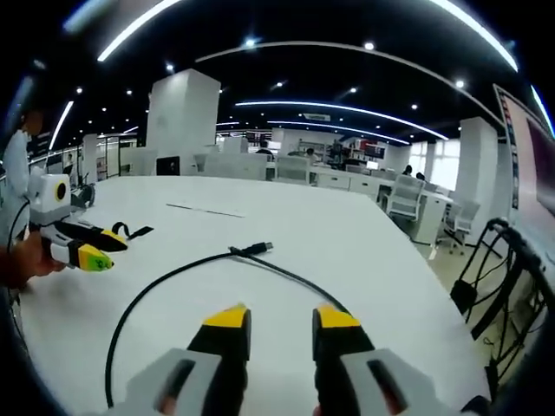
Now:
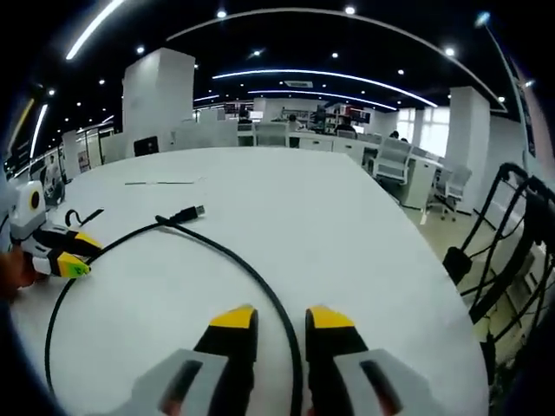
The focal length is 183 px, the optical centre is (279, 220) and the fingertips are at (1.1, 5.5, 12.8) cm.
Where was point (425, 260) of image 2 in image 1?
[431, 288]
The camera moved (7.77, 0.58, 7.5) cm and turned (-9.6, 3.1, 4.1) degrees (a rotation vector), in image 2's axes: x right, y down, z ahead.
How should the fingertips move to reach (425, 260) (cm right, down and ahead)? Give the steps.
In image 1: (431, 288)
Lens distortion: too large to triangulate
Depth by eye ≈ 17.8 cm
Right of the camera ≈ 19.0 cm
Down from the camera ≈ 5.2 cm
From the fingertips = (right, down, depth) - fingertips = (19.0, 5.2, 17.8) - (1.1, 5.5, 12.8) = (17.9, -0.3, 5.0) cm
Would closing now pinch that exact spot? no
